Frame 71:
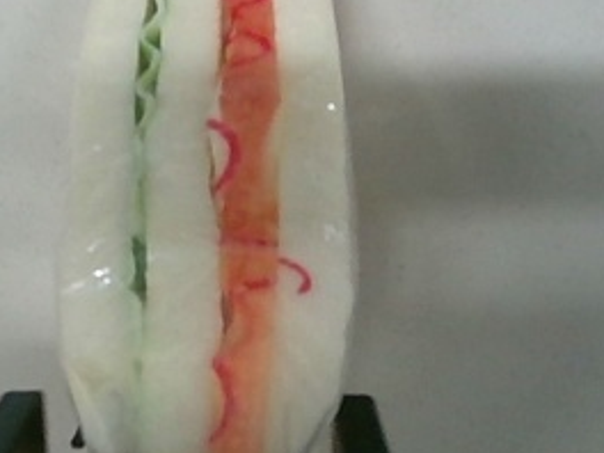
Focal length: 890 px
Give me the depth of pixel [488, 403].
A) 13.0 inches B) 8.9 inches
B
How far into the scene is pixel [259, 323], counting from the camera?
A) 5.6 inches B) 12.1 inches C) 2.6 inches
A
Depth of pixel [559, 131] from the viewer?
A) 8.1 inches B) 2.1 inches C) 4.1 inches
A
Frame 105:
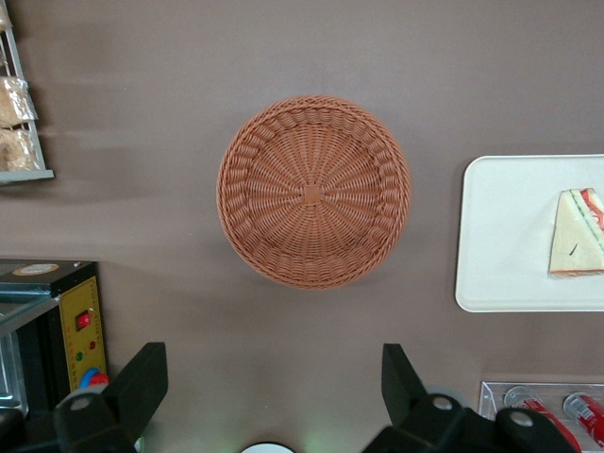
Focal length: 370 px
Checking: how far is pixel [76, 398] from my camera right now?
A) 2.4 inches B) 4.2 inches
B
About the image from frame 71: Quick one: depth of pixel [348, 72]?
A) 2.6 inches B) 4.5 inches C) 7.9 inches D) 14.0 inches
C
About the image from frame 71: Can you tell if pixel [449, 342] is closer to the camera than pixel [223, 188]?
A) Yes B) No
B
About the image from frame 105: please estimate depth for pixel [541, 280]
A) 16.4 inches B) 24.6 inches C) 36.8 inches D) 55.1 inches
B
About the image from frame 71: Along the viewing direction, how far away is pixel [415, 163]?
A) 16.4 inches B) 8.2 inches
B
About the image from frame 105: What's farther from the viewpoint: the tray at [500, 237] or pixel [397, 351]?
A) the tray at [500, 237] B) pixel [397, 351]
A
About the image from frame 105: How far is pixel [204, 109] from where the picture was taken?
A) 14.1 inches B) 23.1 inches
B
